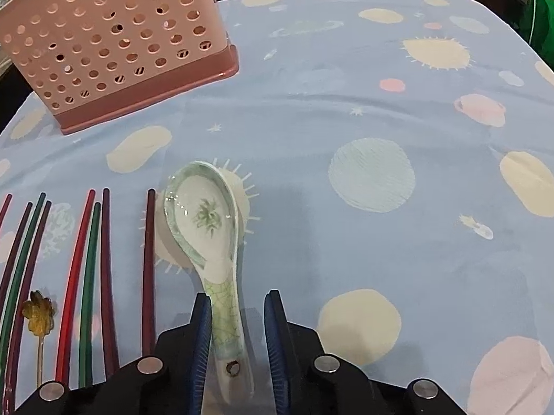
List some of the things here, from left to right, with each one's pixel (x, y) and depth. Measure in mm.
red chopstick: [62, 368], 147 mm
red chopstick: [108, 334], 152 mm
white ceramic spoon: [202, 212], 166 mm

